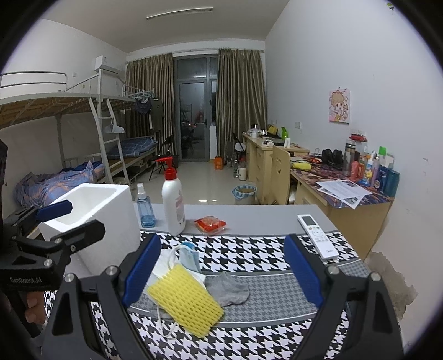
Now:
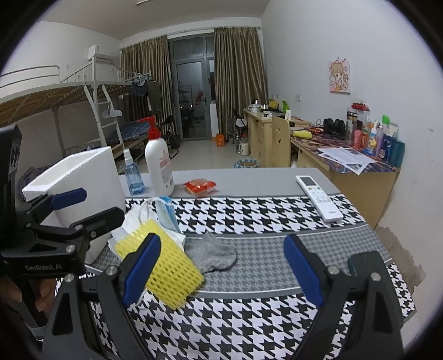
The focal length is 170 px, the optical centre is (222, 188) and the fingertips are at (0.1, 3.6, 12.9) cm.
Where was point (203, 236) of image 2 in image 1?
[219, 275]
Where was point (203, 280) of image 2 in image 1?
[223, 313]
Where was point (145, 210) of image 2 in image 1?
[172, 255]
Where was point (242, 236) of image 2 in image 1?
[252, 274]
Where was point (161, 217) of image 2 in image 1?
[185, 260]
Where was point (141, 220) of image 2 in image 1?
[170, 265]
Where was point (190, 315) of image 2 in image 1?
[214, 342]
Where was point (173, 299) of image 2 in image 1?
[200, 329]
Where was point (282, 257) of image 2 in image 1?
[286, 292]
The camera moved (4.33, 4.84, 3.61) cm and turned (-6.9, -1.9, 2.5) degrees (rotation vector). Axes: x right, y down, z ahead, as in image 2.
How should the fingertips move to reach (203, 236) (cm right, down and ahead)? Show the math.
In image 1: (219, 275)
Lens distortion: small
Without the rotation = (219, 275) rotated by (6.9, 1.9, -2.5) degrees = (228, 251)
Disparity in x = 228 − 203 = 25 px
Pixels from centre = 228 − 222 = 6 px
Depth = (focal length × move right − pixels from centre × move ahead) / disparity = (170 × 4.33 − 6 × 3.61) / 25 = (736.1 − 21.66) / 25 = 714.44 / 25 = 28.6 cm
Right of the camera ≈ -3.2 cm
Down from the camera ≈ 8.3 cm
Offset = (right, down, depth) − fingertips = (-3.2, 8.3, 28.6) − (0.1, 3.6, 12.9) = (-3.3, 4.7, 15.7) cm
Between the fingers? no
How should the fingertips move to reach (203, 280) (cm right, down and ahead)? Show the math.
In image 1: (223, 313)
Lens distortion: too large to triangulate
Depth ≈ 20.7 cm
Right of the camera ≈ -2.5 cm
Down from the camera ≈ 12.4 cm
Offset = (right, down, depth) − fingertips = (-2.5, 12.4, 20.7) − (0.1, 3.6, 12.9) = (-2.6, 8.8, 7.8) cm
Between the fingers? no
